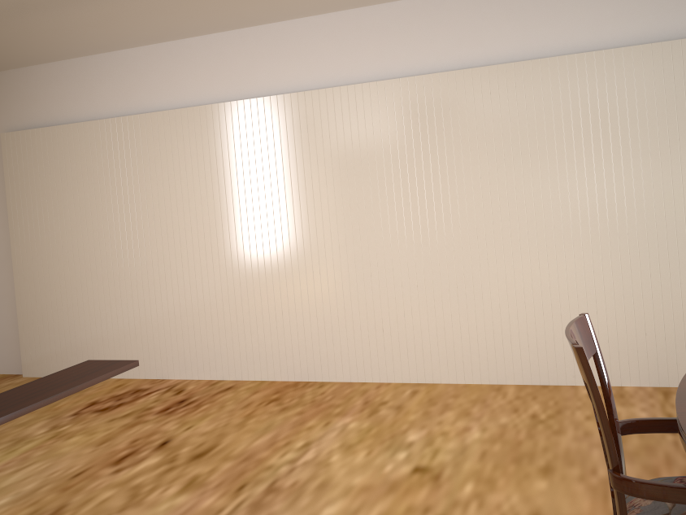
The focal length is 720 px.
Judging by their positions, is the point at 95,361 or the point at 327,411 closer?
the point at 95,361

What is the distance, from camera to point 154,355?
5.38 meters

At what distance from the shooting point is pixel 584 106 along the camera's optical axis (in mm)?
4112

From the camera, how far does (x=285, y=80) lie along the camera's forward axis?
190 inches

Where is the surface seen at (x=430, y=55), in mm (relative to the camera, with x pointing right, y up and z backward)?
(554, 1275, -4460)

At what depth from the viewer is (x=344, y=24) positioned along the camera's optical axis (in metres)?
4.63

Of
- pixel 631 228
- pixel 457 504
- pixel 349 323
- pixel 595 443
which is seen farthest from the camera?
pixel 349 323

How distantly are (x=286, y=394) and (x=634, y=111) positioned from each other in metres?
2.72

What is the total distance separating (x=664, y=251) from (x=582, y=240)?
0.44 m

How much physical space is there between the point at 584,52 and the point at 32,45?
3655mm

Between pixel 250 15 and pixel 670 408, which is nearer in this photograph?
pixel 670 408

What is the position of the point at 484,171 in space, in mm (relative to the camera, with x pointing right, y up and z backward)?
(868, 527, -4363)

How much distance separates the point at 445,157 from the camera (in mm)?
4439

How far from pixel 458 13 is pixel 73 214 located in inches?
127

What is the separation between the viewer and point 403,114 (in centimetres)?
450

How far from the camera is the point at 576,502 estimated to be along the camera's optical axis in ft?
9.42

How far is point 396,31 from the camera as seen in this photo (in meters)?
4.51

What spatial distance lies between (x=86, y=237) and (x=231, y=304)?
1313 mm

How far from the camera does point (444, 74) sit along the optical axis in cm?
437

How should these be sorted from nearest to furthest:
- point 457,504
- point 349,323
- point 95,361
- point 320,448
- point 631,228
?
1. point 95,361
2. point 457,504
3. point 320,448
4. point 631,228
5. point 349,323

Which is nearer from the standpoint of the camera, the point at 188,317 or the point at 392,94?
the point at 392,94

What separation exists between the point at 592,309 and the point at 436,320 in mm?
936

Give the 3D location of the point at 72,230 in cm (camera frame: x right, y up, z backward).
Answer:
(-207, 21, -552)
